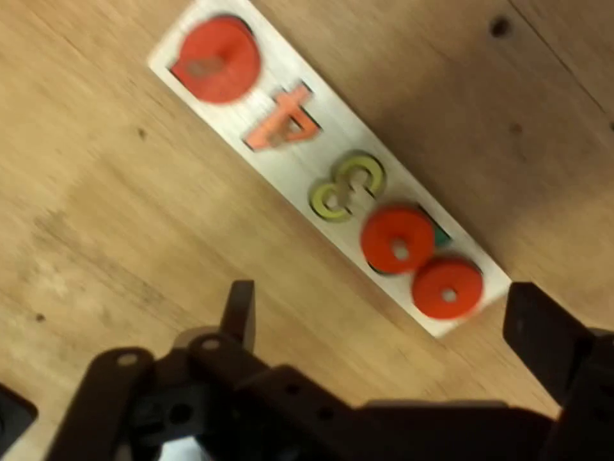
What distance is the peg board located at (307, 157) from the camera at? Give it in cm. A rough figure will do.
24 cm.
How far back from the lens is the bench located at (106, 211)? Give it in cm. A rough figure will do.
26 cm.
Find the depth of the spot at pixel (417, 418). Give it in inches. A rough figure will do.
4 in.
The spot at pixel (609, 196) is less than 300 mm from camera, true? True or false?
True.
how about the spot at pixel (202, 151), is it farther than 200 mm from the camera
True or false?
True.
